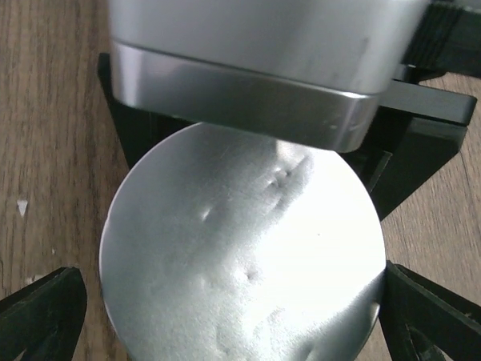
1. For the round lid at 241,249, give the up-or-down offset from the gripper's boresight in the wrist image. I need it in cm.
1.5 centimetres up.
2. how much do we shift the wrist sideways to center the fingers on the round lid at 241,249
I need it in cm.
0.3 centimetres right.
